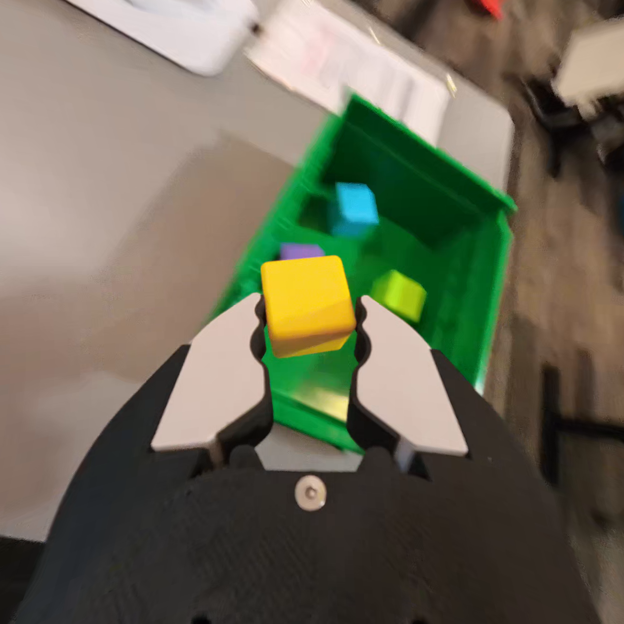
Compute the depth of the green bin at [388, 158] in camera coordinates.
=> 0.283 metres
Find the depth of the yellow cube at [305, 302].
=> 0.123 metres
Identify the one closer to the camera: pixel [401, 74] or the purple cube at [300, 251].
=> the purple cube at [300, 251]
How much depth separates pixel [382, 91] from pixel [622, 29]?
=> 1.066 metres
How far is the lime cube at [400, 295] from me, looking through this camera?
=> 0.280 metres
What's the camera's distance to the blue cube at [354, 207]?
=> 0.286 metres
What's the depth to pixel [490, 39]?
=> 1.866 metres
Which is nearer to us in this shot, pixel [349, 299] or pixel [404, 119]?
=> pixel [349, 299]
